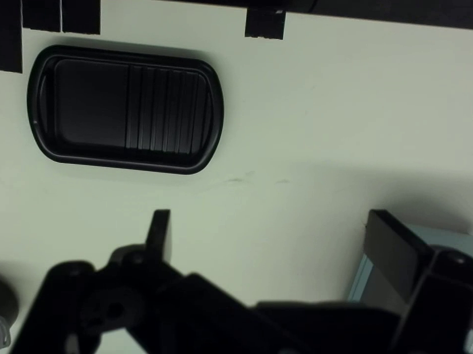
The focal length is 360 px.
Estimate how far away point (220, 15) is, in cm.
46.4
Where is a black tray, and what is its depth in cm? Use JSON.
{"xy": [125, 107], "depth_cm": 49.7}
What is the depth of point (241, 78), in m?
0.487
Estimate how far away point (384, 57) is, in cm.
47.6
